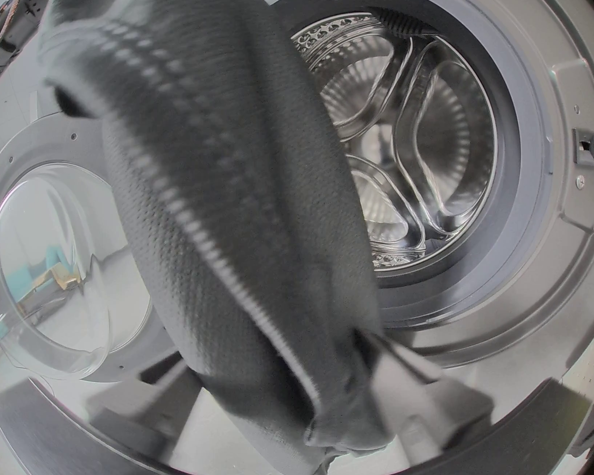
From the viewpoint, the spot at pixel (x=374, y=209) is farther than the spot at pixel (x=452, y=165) by approximately 13.4 centimetres.
The image puts the spot at pixel (x=441, y=122) at a depth of 27.0 centimetres.
From the look of it, the spot at pixel (x=339, y=124) is 37.3 centimetres from the camera.
The distance separating the spot at pixel (x=339, y=124) and the spot at pixel (x=435, y=187) is roughly 24.2 centimetres.
